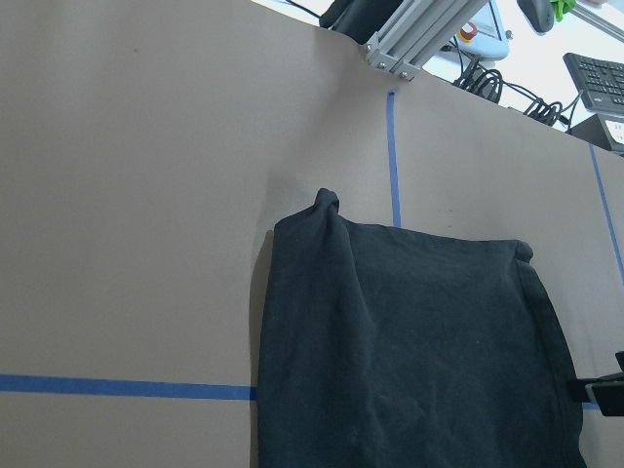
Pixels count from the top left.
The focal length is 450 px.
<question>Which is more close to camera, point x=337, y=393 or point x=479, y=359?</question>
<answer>point x=337, y=393</answer>
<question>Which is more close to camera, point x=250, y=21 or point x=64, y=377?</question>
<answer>point x=64, y=377</answer>
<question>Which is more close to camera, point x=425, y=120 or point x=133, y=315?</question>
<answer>point x=133, y=315</answer>
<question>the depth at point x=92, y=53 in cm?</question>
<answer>38.5 cm</answer>
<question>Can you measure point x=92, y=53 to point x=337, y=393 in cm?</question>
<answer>35.0 cm</answer>
